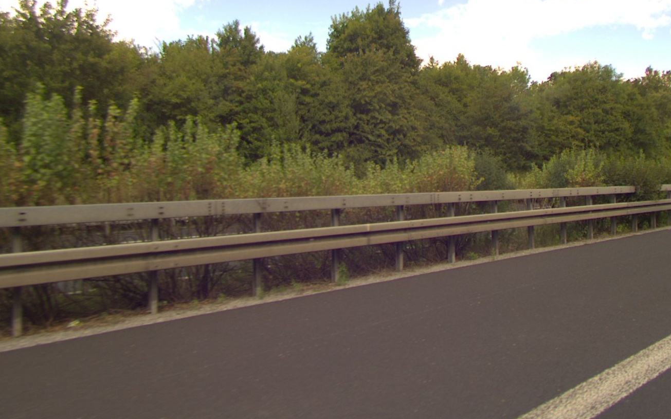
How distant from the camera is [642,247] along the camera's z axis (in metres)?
9.67

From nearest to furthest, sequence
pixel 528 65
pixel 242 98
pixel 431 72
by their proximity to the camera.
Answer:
pixel 242 98 → pixel 528 65 → pixel 431 72

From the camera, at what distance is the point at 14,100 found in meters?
24.0

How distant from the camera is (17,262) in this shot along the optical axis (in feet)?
16.4

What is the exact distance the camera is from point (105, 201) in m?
6.01

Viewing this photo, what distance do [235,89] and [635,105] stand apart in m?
49.0

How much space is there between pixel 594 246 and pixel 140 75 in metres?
27.1

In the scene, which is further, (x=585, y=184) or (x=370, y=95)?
(x=370, y=95)

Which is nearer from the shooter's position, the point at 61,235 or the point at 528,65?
the point at 61,235

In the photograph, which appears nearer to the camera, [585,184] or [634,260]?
[634,260]

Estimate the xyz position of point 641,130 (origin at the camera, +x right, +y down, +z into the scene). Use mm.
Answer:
(35589, -8775, 56898)

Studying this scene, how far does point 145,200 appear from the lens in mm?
6823

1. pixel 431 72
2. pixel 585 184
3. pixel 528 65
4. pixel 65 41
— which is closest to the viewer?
pixel 585 184

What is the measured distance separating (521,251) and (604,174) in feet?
18.3

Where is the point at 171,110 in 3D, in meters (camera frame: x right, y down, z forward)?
(-8.81, -5.15, 27.68)

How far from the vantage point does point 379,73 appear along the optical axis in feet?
124

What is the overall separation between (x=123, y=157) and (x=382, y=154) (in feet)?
101

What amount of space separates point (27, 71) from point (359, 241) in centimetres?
2083

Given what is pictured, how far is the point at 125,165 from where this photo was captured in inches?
237

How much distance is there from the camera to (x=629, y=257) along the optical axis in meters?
8.57

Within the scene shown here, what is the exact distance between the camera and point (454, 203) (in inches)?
368

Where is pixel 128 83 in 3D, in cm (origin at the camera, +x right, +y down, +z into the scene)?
(-1184, -697, 2955)

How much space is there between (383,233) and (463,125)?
42.1m
